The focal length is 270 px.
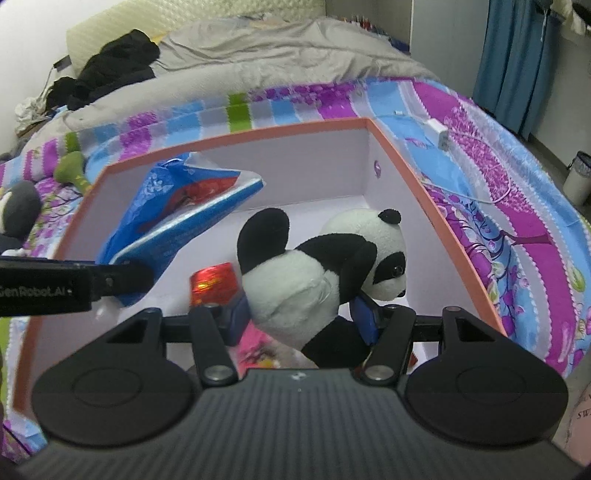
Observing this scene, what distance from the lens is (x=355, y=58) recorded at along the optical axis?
2.012 feet

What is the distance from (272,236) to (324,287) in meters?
0.04

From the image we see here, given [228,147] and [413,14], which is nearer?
[228,147]

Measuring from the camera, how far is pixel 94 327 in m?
0.21

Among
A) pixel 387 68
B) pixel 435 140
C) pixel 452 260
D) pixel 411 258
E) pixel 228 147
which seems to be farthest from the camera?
pixel 387 68

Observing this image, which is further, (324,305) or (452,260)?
(452,260)

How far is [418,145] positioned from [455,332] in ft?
1.49

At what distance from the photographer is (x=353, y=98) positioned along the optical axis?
0.55m

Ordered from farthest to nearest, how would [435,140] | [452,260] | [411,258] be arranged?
1. [435,140]
2. [411,258]
3. [452,260]

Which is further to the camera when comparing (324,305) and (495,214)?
(495,214)

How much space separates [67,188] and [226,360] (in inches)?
25.91

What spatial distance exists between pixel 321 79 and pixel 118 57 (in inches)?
32.11

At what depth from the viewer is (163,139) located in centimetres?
51.9

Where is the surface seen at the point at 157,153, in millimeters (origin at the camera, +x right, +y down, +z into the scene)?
(-171, -90, 289)

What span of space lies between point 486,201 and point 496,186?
0.189 feet

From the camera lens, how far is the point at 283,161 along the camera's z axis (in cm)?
32.1

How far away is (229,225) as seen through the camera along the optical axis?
35.3cm

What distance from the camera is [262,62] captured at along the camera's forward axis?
634 millimetres

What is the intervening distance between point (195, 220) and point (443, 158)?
419 millimetres

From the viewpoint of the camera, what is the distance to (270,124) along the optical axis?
1.731 feet

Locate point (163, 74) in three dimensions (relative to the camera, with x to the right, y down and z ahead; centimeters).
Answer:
(-47.6, -53.6, 76.0)

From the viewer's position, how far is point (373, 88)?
0.55 m

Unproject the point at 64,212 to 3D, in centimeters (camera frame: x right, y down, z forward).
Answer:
(-49.4, -3.4, 41.5)
